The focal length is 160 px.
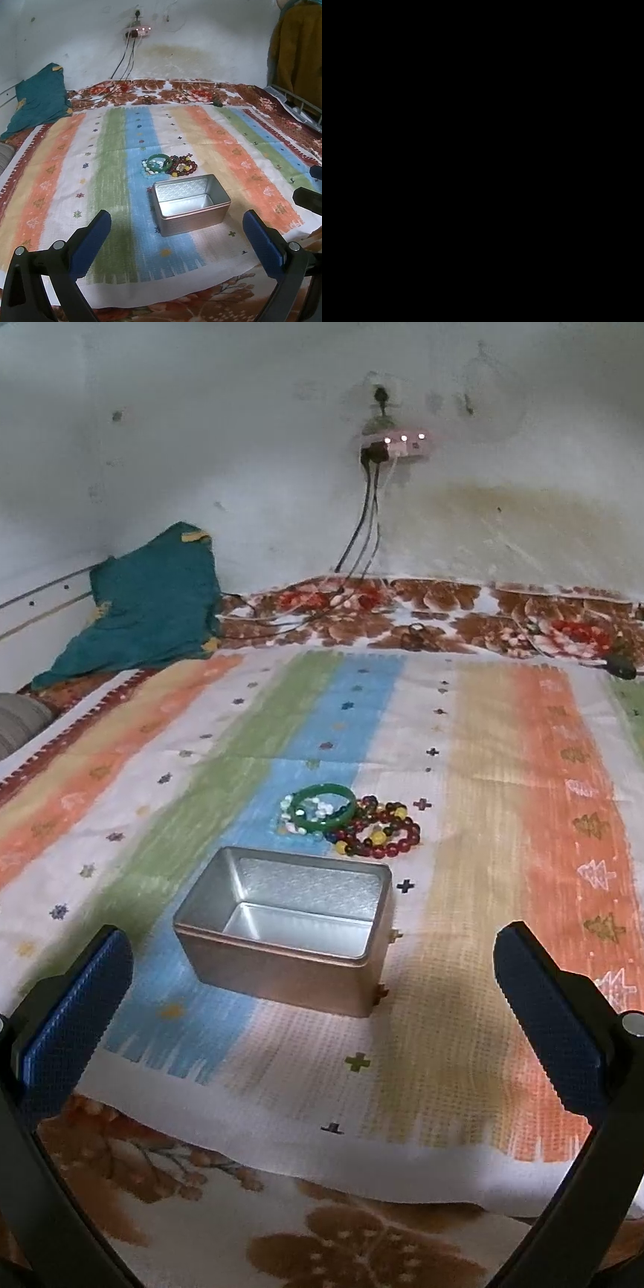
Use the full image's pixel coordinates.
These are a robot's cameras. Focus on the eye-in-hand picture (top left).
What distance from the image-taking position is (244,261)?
0.224 m

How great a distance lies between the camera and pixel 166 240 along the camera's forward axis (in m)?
0.294

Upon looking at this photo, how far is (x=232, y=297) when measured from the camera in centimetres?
15.4

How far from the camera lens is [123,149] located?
1.794 feet

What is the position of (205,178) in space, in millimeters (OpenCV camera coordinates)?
(100, 39, 356)

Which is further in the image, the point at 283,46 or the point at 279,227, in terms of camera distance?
the point at 283,46

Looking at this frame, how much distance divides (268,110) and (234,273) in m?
1.171

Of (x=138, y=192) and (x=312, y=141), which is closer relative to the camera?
(x=138, y=192)

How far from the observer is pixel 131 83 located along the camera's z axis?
1034 millimetres

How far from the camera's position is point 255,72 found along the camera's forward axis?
1.092 metres

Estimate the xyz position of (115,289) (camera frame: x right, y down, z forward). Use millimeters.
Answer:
(-81, 208, 198)

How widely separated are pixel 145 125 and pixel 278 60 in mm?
1212

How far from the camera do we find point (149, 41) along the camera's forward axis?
890mm

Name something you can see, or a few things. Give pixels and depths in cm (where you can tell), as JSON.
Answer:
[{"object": "tin", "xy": [190, 204], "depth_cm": 36.4}, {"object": "green bangle", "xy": [159, 162]}]

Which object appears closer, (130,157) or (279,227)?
(279,227)

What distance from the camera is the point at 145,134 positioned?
616mm

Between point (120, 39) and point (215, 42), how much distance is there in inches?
26.94

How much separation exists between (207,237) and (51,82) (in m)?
1.223
